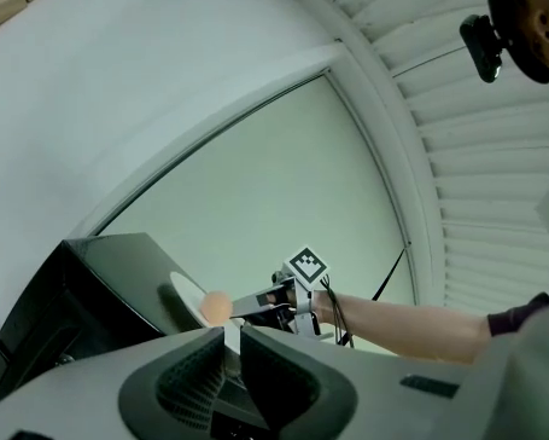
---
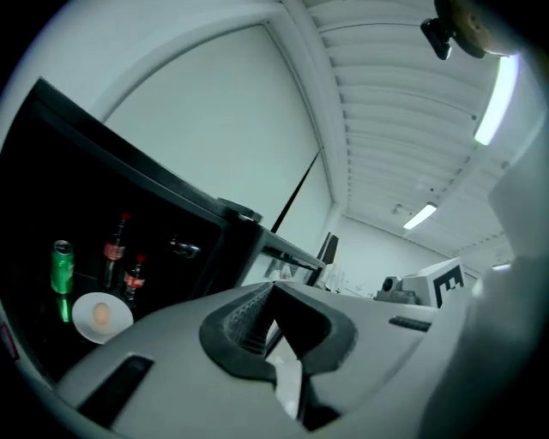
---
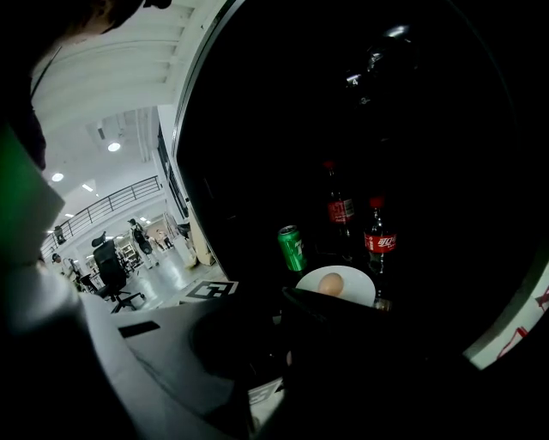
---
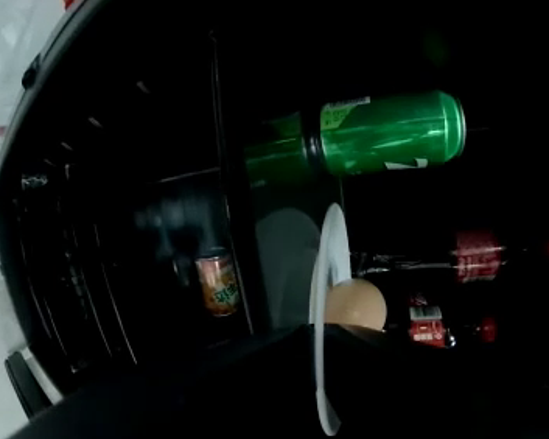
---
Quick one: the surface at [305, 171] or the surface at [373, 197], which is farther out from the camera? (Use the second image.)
the surface at [373, 197]
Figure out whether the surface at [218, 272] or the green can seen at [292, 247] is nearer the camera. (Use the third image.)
the green can seen at [292, 247]
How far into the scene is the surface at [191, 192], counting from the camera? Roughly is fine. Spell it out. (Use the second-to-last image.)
twenty-one centimetres
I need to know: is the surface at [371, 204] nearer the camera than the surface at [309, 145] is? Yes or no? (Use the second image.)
no
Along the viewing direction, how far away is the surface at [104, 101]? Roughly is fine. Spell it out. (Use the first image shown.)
thirty-eight centimetres
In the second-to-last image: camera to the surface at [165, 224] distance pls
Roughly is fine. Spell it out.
four hundred eleven centimetres
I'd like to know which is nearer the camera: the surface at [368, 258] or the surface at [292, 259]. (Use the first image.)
the surface at [292, 259]
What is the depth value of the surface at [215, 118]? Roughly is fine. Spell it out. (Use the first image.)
sixty-four centimetres
